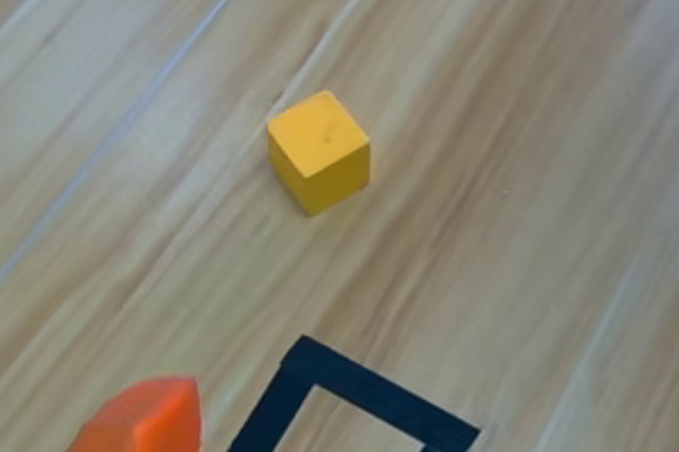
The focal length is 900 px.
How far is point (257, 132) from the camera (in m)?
0.498
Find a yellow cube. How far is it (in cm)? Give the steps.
Position in the image: (319, 151)
Endpoints: (294, 108), (347, 196)
Apparent span = sqrt((347 - 294)^2 + (196 - 108)^2) = 103 px
Real span: about 5.2 cm
Depth = focal length * real span / apparent span = 900 * 5.2 / 103 = 45.4 cm
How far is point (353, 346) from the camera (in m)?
0.453
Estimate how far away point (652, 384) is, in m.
0.449
